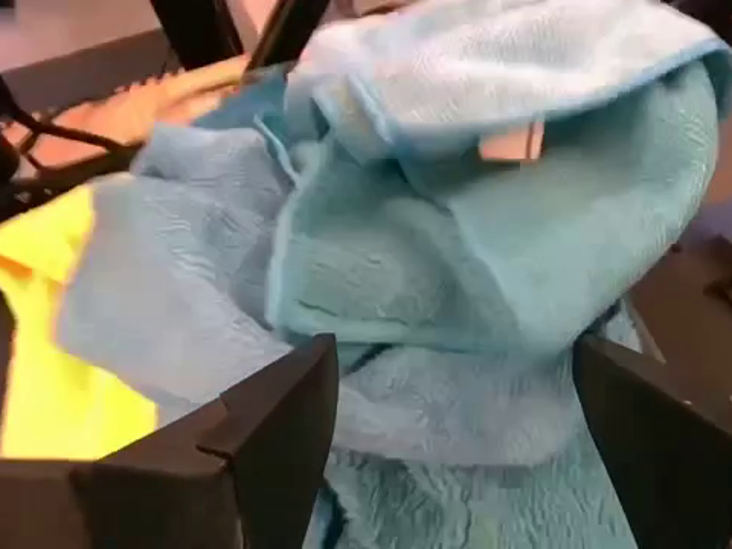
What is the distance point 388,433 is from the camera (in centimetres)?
11.7

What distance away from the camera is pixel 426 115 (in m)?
0.112

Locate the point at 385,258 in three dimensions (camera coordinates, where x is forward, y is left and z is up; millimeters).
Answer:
(123, -5, 4)

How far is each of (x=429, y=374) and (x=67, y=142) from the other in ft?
1.120

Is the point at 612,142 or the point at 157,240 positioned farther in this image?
the point at 157,240

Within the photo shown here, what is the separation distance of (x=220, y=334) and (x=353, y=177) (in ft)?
0.172

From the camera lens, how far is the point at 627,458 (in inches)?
3.15

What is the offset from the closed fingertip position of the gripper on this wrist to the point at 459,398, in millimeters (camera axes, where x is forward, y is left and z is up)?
(10, -2, -10)

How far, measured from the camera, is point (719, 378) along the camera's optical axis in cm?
22.2

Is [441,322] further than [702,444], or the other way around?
[441,322]

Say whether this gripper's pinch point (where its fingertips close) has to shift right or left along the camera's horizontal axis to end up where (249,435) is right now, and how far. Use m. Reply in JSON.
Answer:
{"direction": "left", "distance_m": 0.036}

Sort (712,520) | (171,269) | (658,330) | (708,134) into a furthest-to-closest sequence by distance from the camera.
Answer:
1. (658,330)
2. (171,269)
3. (708,134)
4. (712,520)

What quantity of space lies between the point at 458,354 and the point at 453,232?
3.0 cm

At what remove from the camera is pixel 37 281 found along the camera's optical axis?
0.858 feet

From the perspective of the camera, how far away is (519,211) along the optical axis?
11.3 cm

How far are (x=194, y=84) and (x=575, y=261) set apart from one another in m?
0.422

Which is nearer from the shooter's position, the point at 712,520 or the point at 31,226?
the point at 712,520

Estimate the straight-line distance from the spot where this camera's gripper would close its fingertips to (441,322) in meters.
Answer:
0.014

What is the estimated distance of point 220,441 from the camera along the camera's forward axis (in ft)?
0.211

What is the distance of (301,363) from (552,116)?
0.244 feet

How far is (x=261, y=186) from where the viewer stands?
16.0 centimetres

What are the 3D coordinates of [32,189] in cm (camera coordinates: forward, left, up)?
(33.8, 21.3, 5.4)

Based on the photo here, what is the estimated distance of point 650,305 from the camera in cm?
25.2

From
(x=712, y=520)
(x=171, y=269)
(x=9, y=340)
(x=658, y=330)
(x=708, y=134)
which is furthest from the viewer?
(x=9, y=340)

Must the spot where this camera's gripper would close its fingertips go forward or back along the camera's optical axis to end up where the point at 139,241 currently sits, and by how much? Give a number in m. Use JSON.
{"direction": "forward", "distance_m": 0.041}

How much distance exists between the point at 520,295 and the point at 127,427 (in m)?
0.190

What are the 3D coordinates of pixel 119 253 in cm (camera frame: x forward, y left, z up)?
(14.9, 7.0, 0.6)
